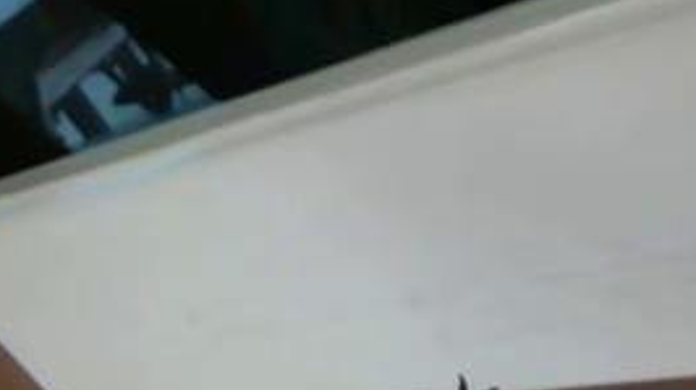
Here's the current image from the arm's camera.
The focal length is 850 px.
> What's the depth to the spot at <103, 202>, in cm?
89 centimeters.
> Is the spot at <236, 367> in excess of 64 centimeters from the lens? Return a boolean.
True
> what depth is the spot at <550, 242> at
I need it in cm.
72 centimeters.
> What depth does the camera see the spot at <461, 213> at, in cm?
74 centimeters.
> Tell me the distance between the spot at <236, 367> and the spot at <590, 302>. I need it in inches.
17 inches.
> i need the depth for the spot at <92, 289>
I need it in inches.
39 inches.
